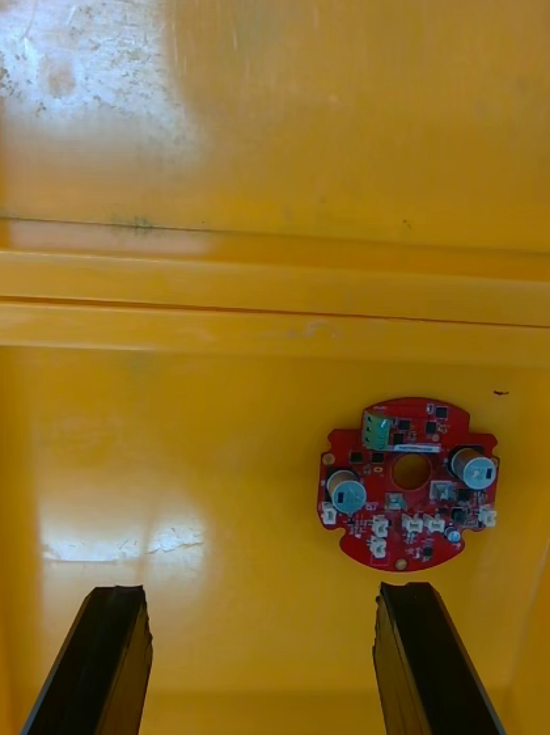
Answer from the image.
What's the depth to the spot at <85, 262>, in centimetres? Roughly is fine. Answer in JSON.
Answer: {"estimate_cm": 16}
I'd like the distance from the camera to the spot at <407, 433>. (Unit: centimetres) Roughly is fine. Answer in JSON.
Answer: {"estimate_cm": 25}
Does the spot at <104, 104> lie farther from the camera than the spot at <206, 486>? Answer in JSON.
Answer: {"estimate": false}
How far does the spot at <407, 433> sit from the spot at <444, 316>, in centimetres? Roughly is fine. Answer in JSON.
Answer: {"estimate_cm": 9}
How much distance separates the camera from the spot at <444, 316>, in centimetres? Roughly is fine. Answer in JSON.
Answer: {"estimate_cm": 17}
